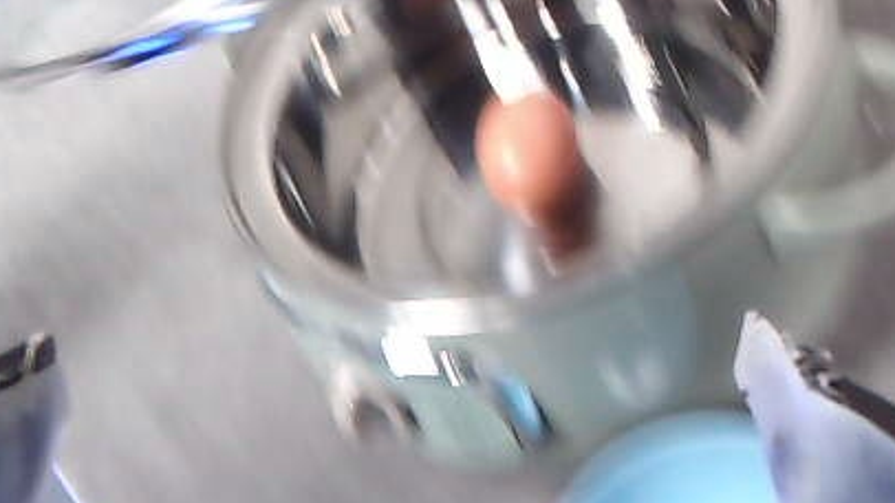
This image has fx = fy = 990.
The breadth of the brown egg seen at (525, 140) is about 4.0 centimeters.
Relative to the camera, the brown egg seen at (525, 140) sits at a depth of 39.5 centimeters.
